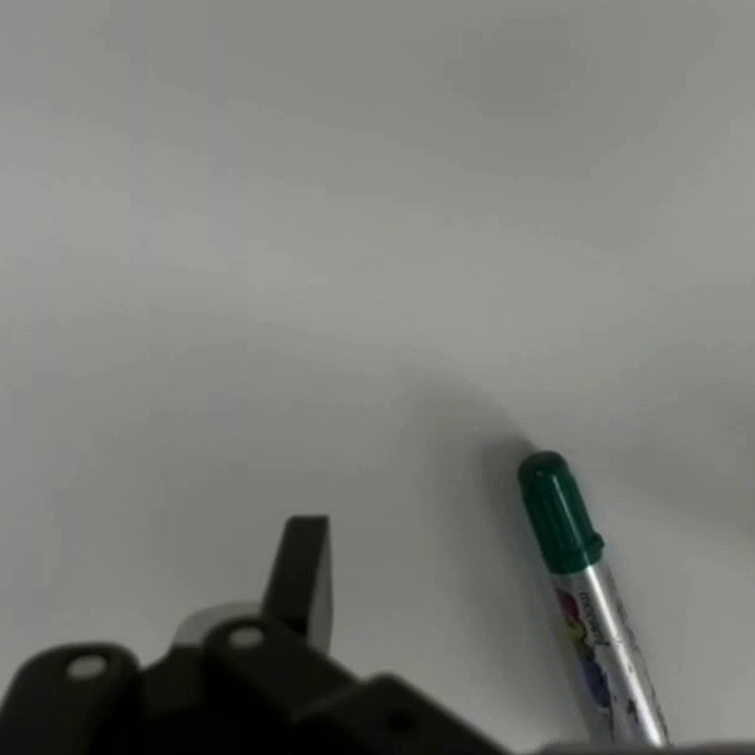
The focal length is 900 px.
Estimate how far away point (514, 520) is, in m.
0.266
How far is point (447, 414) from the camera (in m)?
0.257
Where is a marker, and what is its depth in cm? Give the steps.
Pixel: (624, 705)
Opposite edges: (561, 612), (618, 593)
Span in pixels = √((618 − 561)² + (612 − 593)²) = 60 px
Physical span ≈ 1.7 cm
Distance from the camera = focal length × physical span ÷ span in pixels = 900 × 1.7 ÷ 60 = 25.5 cm
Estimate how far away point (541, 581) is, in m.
0.272
